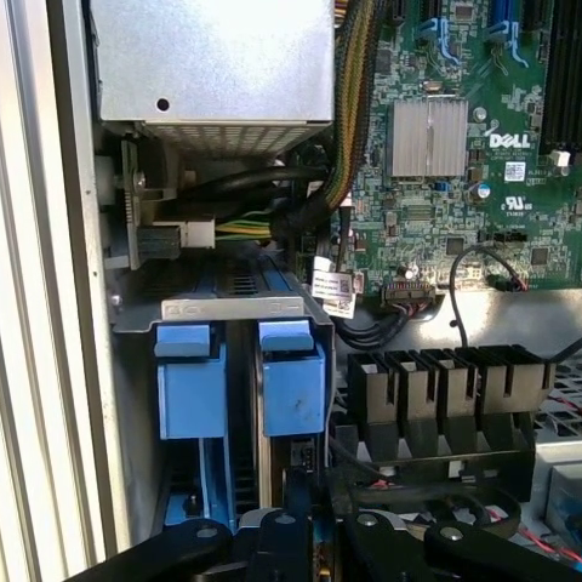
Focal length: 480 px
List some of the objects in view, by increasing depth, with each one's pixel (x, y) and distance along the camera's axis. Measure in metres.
1. silver metal power supply: [217, 78]; 0.124 m
2. black cable bundle: [354, 90]; 0.190 m
3. black cable bundle: [221, 188]; 0.195 m
4. silver heatsink: [426, 137]; 0.265 m
5. black cable bundle: [378, 335]; 0.285 m

